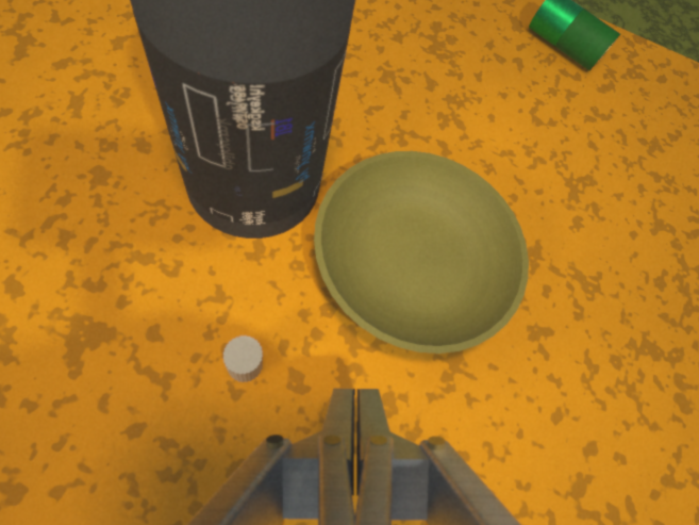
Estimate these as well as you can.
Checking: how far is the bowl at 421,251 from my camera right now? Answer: Approximately 0.228 metres
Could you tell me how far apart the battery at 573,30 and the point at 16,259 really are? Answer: Approximately 0.327 metres
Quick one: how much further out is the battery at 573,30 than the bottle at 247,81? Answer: Approximately 0.158 metres
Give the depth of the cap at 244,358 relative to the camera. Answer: Approximately 0.180 metres
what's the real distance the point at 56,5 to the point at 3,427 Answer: Approximately 0.219 metres
